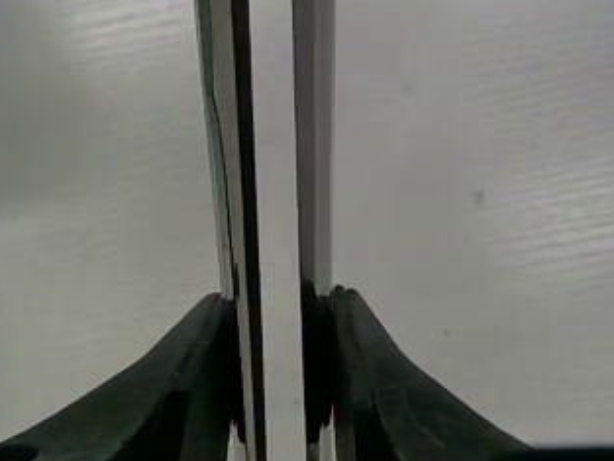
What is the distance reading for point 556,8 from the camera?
0.245 metres

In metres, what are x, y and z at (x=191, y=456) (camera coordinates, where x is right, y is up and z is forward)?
(-0.012, -0.023, 0.079)

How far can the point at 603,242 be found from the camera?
0.267m

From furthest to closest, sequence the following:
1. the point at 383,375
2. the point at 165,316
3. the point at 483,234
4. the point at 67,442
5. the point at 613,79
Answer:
the point at 165,316
the point at 483,234
the point at 613,79
the point at 383,375
the point at 67,442

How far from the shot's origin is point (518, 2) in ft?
0.808

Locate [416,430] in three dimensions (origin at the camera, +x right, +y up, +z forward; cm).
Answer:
(1.1, -2.1, 8.1)

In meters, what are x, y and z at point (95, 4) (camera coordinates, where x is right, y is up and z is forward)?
(-0.072, 0.077, 0.262)

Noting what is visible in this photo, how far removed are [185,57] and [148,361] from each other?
0.578 feet

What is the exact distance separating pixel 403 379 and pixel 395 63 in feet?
0.576

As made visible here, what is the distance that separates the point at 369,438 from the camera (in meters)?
0.081

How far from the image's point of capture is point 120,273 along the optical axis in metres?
0.291

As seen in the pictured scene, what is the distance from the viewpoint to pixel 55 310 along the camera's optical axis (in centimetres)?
29.9

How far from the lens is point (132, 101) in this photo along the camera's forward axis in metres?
0.271

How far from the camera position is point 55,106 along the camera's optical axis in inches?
10.80

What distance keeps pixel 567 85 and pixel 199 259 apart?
0.466ft

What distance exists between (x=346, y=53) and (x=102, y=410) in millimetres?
190

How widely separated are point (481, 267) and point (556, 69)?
7.2 centimetres

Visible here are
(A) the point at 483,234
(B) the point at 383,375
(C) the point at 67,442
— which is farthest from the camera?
(A) the point at 483,234

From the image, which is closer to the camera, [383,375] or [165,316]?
[383,375]

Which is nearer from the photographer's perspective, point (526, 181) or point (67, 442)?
point (67, 442)

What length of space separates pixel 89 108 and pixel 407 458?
230 millimetres

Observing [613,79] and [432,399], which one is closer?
[432,399]

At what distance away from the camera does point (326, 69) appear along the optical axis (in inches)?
10.21
